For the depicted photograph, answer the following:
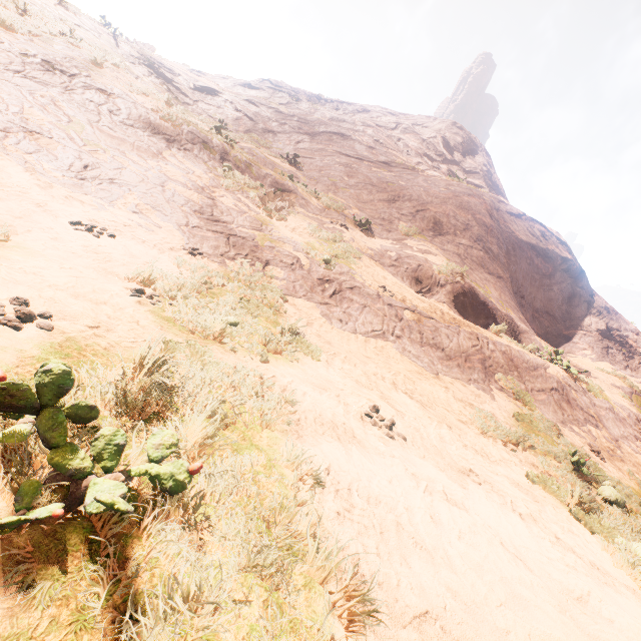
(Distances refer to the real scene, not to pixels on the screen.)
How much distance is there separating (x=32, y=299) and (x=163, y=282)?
6.05 ft

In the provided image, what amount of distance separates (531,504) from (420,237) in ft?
39.0

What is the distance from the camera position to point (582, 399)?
9.45 meters

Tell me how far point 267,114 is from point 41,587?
26519 mm

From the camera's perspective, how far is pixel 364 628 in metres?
1.50

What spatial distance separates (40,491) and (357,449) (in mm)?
2440

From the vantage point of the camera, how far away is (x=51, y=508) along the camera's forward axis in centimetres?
129

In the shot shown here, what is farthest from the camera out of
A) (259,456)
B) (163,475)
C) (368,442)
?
(368,442)

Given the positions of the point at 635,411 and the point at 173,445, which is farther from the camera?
the point at 635,411

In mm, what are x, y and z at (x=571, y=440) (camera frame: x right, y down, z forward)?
(5905, 2817, 7543)

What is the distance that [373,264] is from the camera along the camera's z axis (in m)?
10.5

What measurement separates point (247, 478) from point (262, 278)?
17.2 ft

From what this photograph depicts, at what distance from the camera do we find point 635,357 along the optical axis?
18.2 m

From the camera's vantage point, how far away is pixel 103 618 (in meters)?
1.17

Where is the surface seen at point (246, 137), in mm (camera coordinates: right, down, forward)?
(-4145, -10292, 18047)

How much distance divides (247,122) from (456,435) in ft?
73.6

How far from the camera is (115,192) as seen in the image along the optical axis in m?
7.07

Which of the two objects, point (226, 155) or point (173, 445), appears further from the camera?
point (226, 155)

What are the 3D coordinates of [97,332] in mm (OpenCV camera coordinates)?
(-2087, 108, 3002)

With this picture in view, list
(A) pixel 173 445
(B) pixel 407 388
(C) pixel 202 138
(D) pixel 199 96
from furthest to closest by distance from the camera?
(D) pixel 199 96
(C) pixel 202 138
(B) pixel 407 388
(A) pixel 173 445

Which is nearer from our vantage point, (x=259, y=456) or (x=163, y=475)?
(x=163, y=475)

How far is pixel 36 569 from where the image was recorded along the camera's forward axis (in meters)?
1.21

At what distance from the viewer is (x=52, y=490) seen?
1507mm
